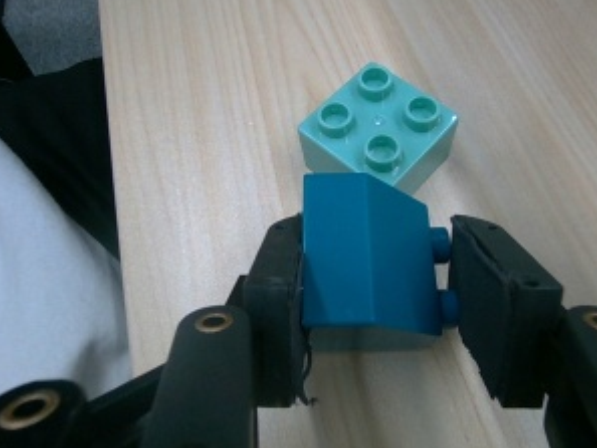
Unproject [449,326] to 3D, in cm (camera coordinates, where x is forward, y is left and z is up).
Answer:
(9.8, -3.5, -2.4)

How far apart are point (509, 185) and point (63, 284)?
15.6 cm

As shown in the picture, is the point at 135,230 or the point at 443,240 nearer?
the point at 443,240

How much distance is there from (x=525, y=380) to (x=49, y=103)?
267mm

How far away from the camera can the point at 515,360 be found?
0.223 feet

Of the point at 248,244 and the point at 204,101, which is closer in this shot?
the point at 248,244

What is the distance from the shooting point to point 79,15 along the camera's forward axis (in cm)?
113.0

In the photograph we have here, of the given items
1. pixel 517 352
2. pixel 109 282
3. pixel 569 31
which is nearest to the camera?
pixel 517 352

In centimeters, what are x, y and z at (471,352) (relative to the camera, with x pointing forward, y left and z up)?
(8.1, -3.3, -2.5)

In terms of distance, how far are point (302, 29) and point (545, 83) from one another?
0.087 m

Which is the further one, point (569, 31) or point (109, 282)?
point (109, 282)

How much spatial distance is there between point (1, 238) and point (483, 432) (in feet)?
0.587

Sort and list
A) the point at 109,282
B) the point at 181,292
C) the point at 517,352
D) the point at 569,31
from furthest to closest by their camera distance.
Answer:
the point at 109,282
the point at 569,31
the point at 181,292
the point at 517,352

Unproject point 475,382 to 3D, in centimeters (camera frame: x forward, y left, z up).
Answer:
(10.2, -4.3, -3.8)

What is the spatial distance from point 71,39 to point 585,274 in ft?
4.102

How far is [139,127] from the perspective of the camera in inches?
5.87

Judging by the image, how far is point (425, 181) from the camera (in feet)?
0.413

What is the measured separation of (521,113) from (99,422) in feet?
0.444

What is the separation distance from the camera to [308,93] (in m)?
0.146

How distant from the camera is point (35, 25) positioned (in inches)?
44.61

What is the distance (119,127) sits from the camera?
150 millimetres

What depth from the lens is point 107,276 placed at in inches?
6.77

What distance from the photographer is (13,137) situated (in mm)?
232
